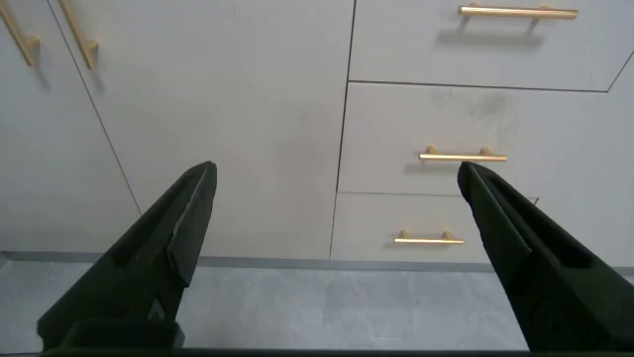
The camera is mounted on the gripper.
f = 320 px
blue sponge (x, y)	Not found
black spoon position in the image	Not visible
